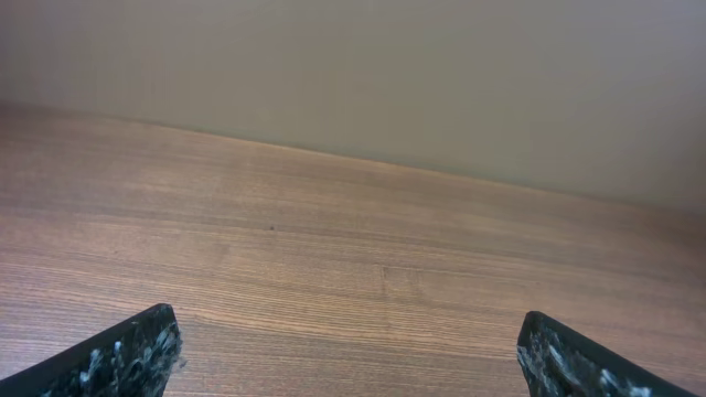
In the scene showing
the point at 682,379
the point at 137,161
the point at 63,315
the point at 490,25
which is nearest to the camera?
the point at 63,315

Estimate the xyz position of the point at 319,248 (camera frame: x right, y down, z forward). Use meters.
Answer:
(-0.038, 0.054, 0.396)

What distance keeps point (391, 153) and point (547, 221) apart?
278mm

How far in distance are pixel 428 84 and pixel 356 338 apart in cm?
43.0

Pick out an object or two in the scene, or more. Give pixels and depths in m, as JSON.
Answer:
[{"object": "plain wall", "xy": [441, 77], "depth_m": 0.576}]

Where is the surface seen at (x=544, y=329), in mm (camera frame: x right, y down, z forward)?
(45, 31, 84)

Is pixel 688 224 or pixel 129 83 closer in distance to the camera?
pixel 129 83

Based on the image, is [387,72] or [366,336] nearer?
[366,336]

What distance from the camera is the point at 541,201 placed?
622mm

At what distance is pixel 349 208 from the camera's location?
1.573ft

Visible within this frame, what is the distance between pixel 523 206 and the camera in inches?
23.23

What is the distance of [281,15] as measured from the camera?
525 mm

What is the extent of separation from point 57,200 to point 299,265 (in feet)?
0.895

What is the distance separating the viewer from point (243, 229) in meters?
0.399

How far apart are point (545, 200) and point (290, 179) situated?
1.461ft

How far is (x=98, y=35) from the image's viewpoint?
0.531 metres

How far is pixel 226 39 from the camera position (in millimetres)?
539

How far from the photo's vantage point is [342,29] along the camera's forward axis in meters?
0.536
